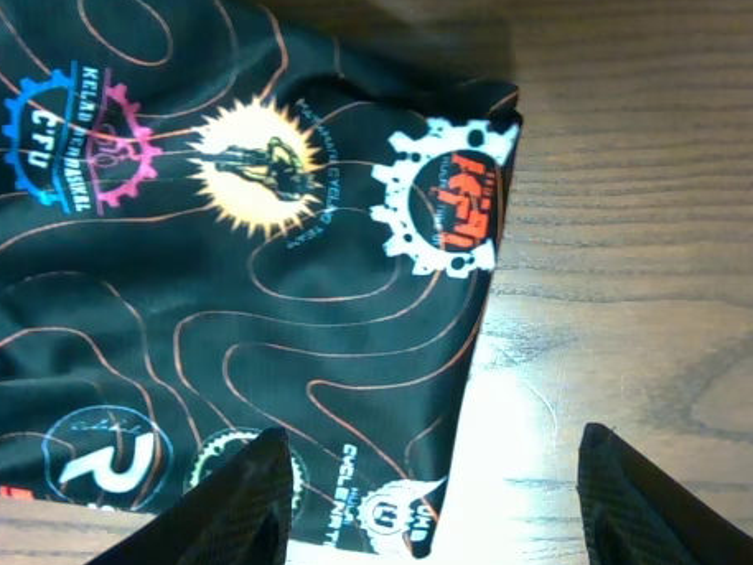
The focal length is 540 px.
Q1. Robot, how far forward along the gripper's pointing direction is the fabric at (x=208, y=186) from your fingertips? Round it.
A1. 9 cm.

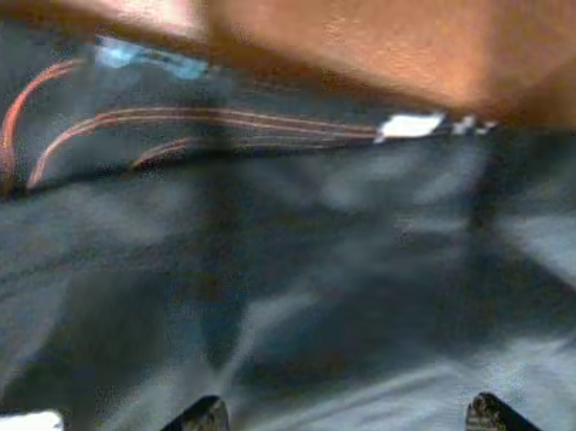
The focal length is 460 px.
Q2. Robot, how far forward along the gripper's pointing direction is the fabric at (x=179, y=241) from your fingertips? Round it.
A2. 3 cm.

